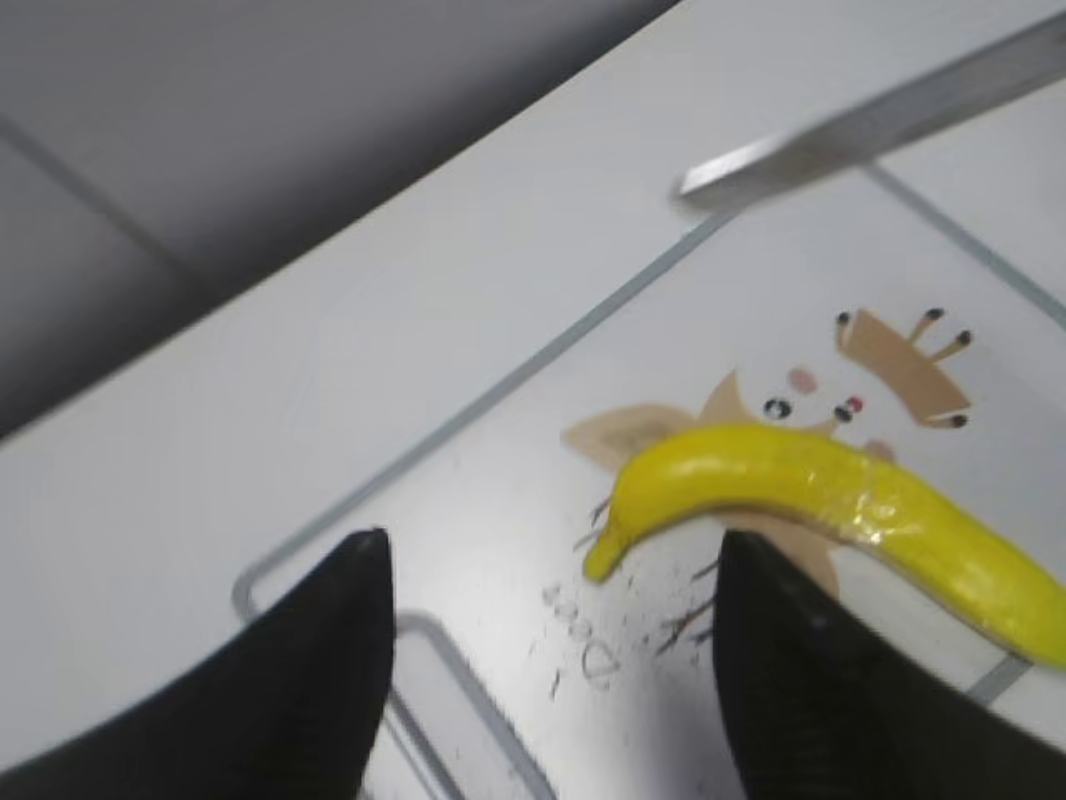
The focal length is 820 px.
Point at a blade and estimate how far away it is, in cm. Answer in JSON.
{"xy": [866, 125], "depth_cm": 42.2}
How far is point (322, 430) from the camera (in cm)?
39.0
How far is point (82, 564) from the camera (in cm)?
37.6
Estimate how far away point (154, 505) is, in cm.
38.3
